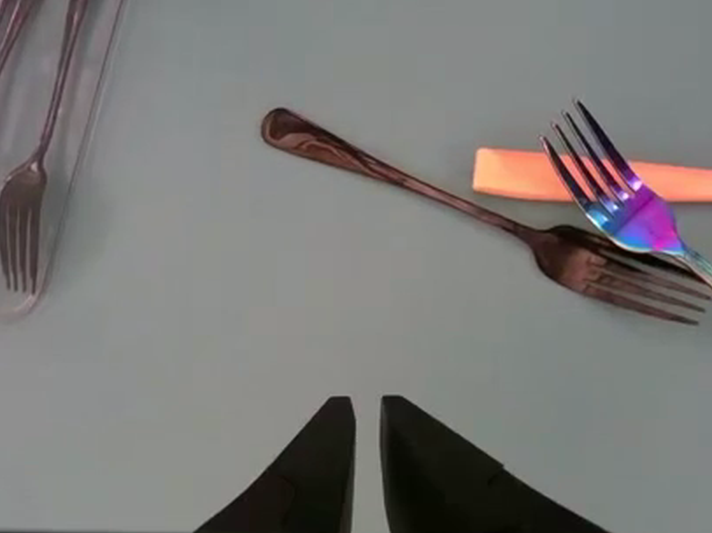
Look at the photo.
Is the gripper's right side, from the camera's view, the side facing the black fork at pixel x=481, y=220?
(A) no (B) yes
B
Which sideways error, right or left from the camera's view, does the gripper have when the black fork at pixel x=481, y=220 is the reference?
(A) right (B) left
B
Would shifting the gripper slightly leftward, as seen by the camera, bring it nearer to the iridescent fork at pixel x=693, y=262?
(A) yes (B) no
B
